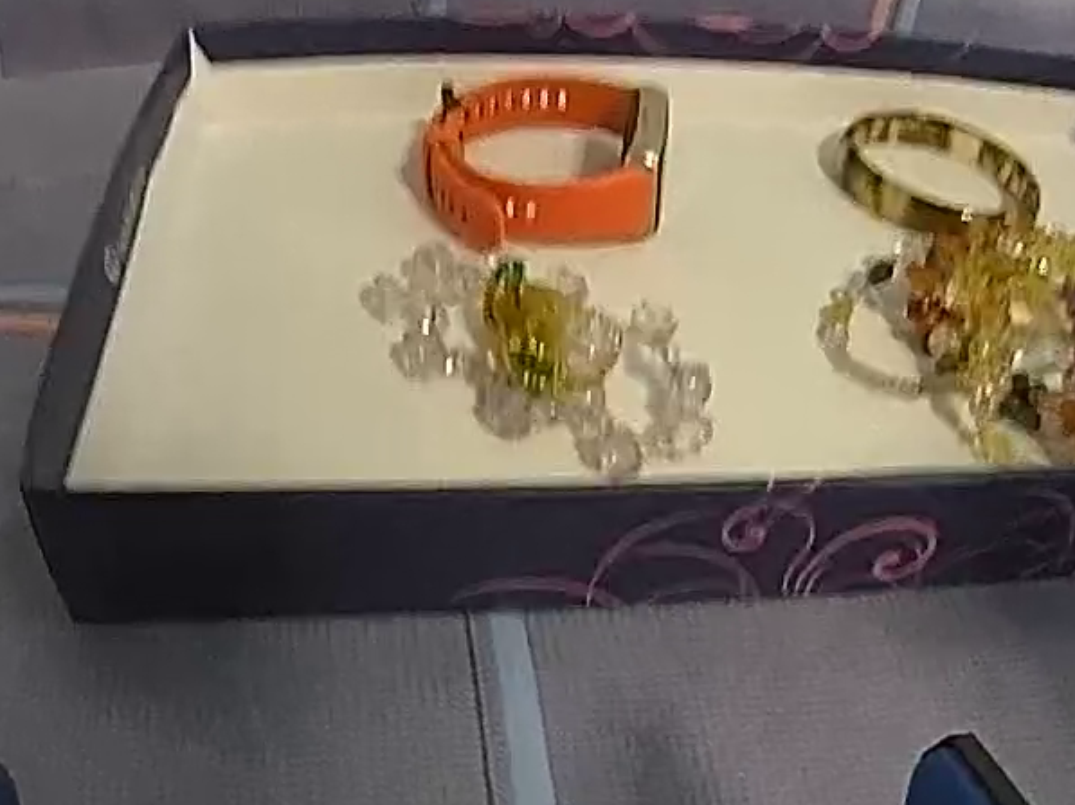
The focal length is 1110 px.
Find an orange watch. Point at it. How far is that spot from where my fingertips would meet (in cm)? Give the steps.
Where the fingertips would meet: pixel (456, 732), depth ≈ 13.1 cm
Orange watch: pixel (614, 204), depth ≈ 25.4 cm
Forward = object depth − fingertip depth = 25.4 − 13.1 = 12.3 cm
Right of the fingertips ≈ 3.7 cm
Down from the fingertips ≈ -9.1 cm
Straight-line distance = √(forward² + right² + down²) = √(12.3² + 3.7² + (-9.1)²) = 15.7 cm
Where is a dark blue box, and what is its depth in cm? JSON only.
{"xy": [676, 537], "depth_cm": 17.4}
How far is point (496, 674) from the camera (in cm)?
17.7
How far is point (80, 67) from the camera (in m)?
0.362
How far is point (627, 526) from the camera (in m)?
0.171
